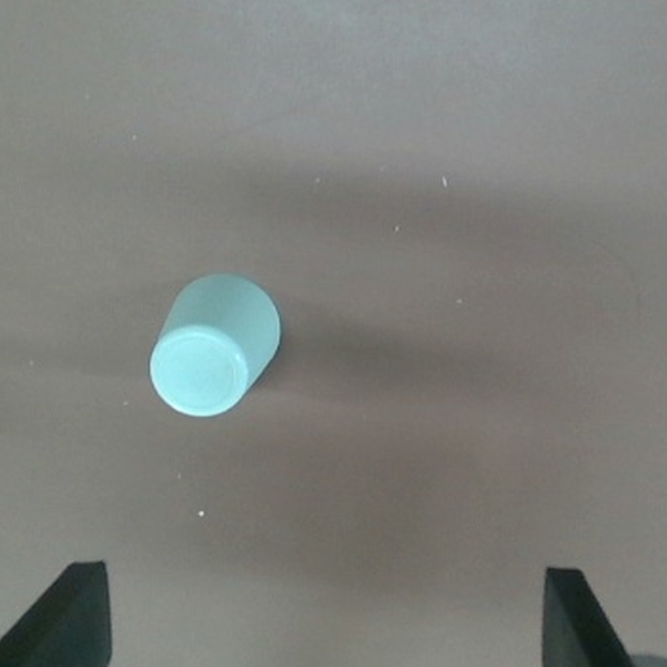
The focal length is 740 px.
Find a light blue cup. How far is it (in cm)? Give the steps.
Position in the image: (219, 337)
Edge pixels: (167, 321), (262, 369)
Size in pixels = sqrt((262 - 167)^2 + (369 - 321)^2) = 106 px
Physical size ≈ 6.2 cm
Distance = focal length * physical size / size in pixels = 740 * 6.2 / 106 = 43.3 cm
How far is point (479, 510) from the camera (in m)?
0.538
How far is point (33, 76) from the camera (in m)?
0.450
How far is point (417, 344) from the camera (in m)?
0.500
